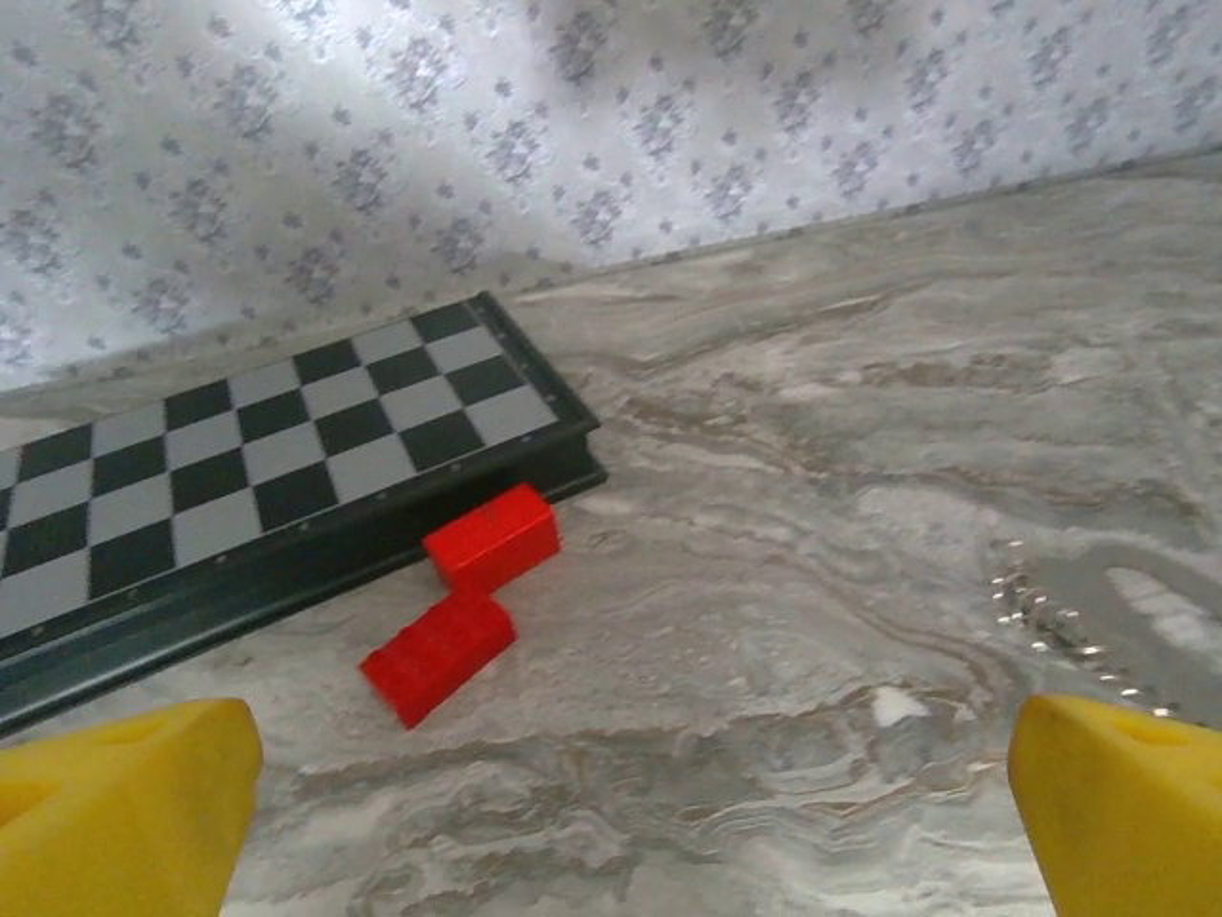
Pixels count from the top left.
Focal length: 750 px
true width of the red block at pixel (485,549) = 38 millimeters
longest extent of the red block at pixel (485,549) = 62 millimeters
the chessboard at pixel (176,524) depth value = 374 millimeters
